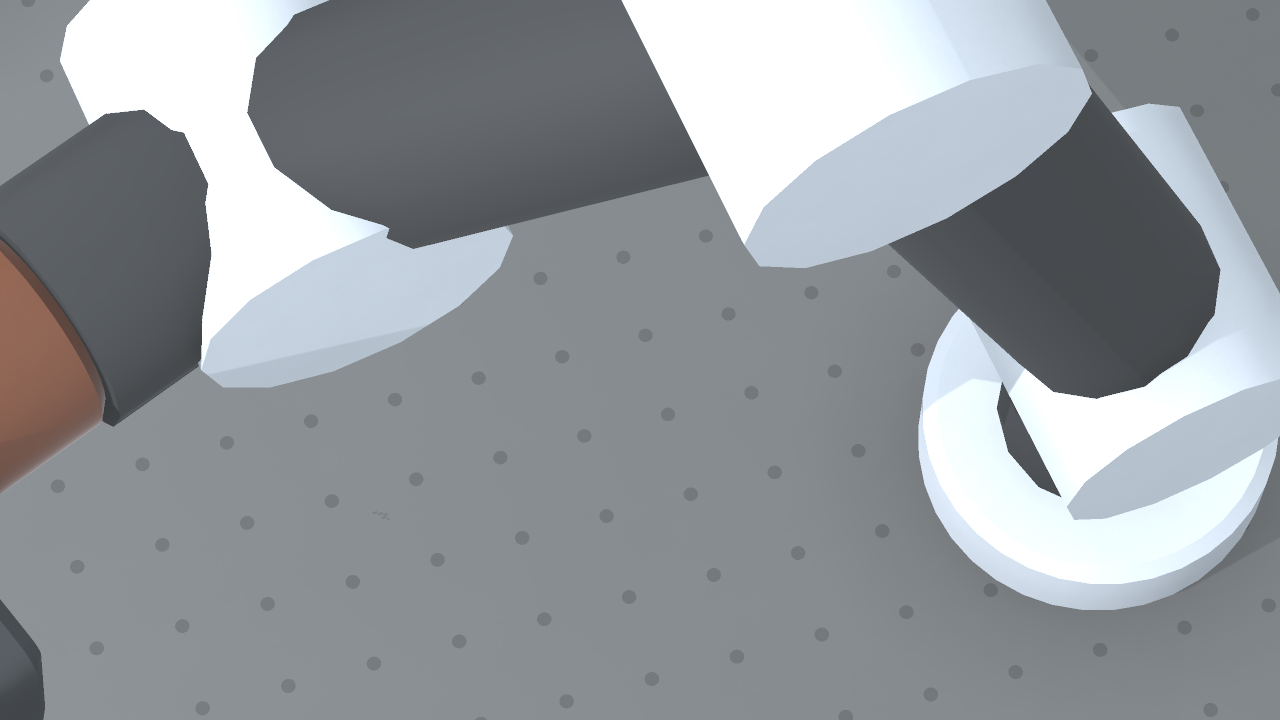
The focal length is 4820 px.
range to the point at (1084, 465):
1.26 metres
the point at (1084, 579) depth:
1.36 metres
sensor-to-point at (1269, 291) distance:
1.27 metres
